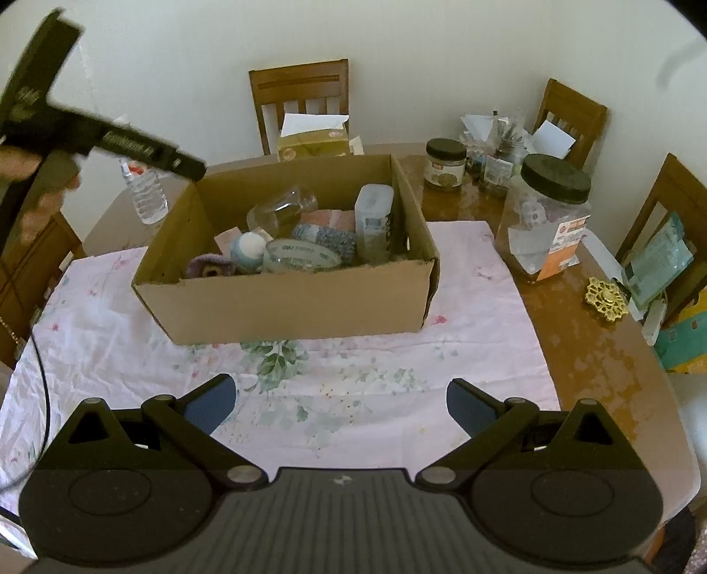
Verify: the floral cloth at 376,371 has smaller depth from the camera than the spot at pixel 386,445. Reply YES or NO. NO
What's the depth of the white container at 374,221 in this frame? 36.9 cm
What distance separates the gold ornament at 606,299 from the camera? 33.7 cm
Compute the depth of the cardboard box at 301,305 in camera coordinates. 30.1 cm
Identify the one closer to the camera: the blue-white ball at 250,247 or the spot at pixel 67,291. the blue-white ball at 250,247
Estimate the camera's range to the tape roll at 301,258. 32.9 cm
